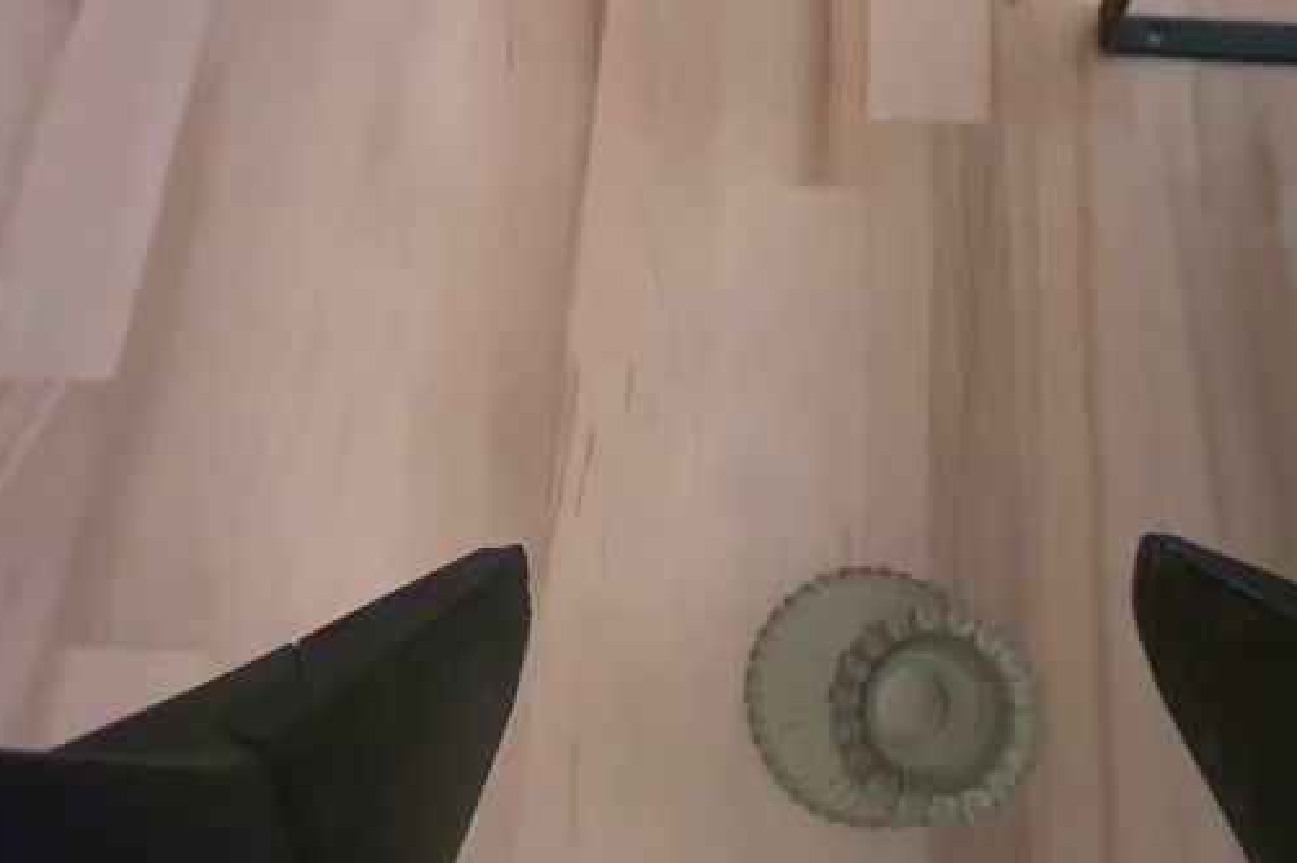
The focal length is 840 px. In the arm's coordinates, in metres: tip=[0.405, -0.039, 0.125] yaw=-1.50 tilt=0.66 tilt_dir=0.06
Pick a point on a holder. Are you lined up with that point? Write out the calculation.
Holder: at (890, 698)
Where the gripper would land if it went straight down: (796, 635)
Gap right in the picture ≈ 0.013 m
Gap up in the picture ≈ -0.016 m
Picture right, in the arm's axes = (cos(yaw), sin(yaw)) = (cos(-1.50), sin(-1.50)) = (0.071, -0.997)
Picture up, in the arm's axes = (-sin(yaw), cos(yaw)) = (0.997, 0.071)
Move = gap right × picture right + gap up × picture up = 0.013 × (0.071, -0.997) + (-0.016) × (0.997, 0.071) = (-0.015, -0.014) m
Target = tip + move = (0.405, -0.039) + (-0.015, -0.014) = (0.390, -0.053) m
Distance to move = √((-0.015)² + (-0.014)²) = 0.021 m
Lined up (within 0.02 m)? 0.021 ≥ 0.02, so no
